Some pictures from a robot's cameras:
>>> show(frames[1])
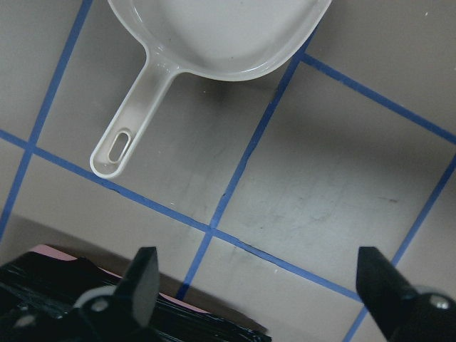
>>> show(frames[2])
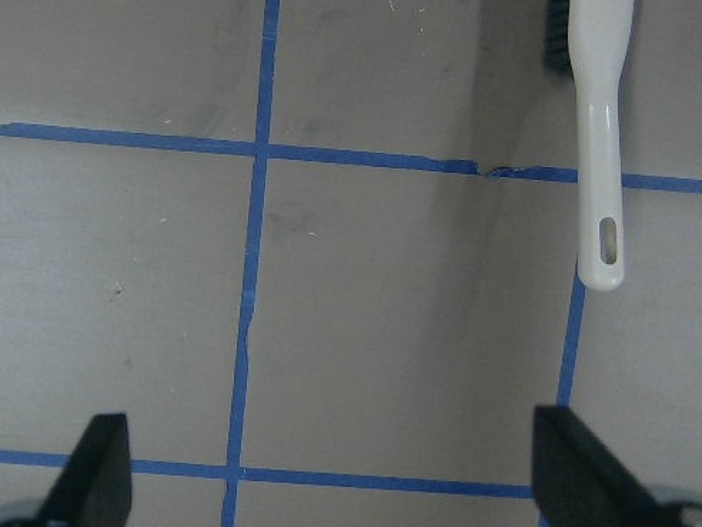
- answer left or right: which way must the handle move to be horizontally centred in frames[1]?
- Right
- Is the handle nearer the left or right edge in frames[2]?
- Right
